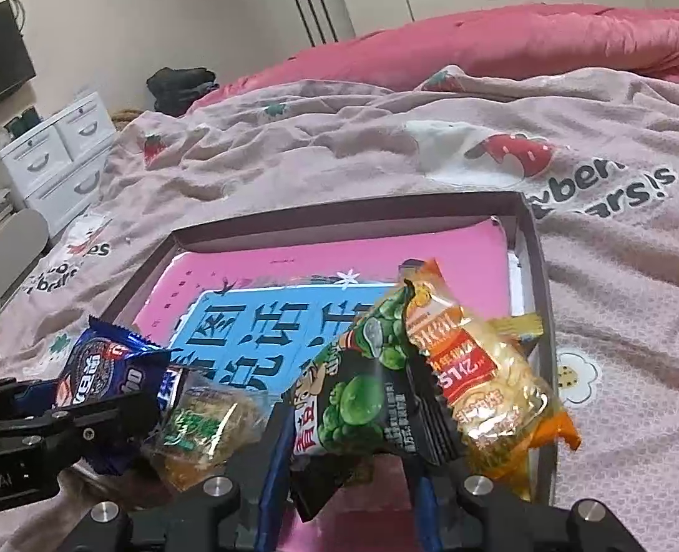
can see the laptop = No
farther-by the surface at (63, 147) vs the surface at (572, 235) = 96 cm
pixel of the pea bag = (364, 409)
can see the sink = No
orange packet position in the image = (485, 377)
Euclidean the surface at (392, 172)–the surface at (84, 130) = 152 cm
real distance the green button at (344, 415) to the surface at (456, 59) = No green button visible
